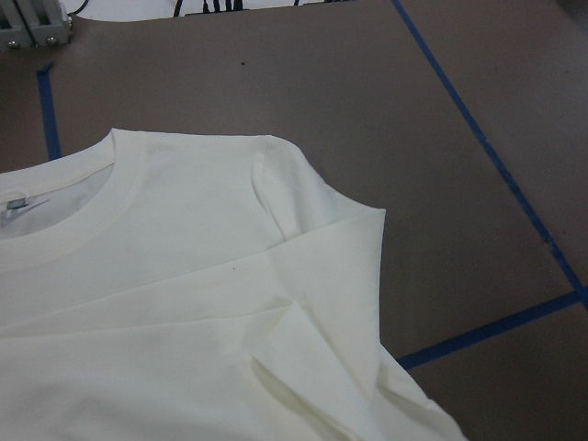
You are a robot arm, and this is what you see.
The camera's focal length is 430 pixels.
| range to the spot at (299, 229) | 35.9 centimetres |
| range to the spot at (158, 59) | 42.0 centimetres |
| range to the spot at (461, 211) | 39.2 centimetres |
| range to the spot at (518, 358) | 33.5 centimetres |
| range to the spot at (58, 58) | 40.0 centimetres |
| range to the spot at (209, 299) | 31.9 centimetres |
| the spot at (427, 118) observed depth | 43.8 centimetres |
